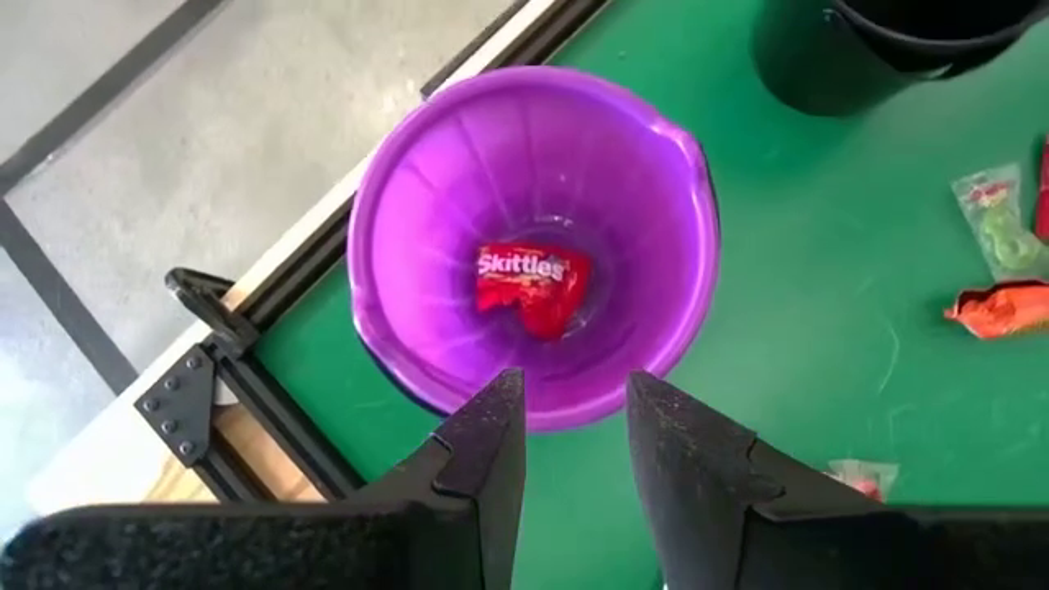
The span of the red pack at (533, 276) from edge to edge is forty-seven millimetres.
